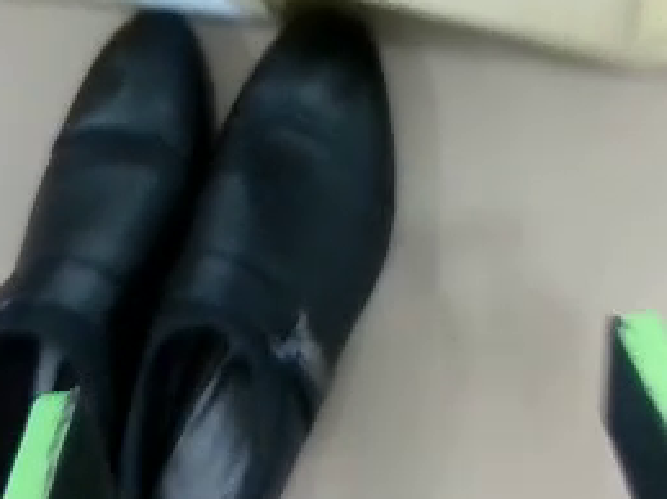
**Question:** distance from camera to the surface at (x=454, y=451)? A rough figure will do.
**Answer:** 18 inches

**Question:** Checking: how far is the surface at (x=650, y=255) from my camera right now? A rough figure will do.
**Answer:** 18 inches

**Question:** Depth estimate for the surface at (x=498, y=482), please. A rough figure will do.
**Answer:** 18 inches

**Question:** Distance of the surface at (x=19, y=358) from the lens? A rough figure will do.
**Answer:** 16 inches

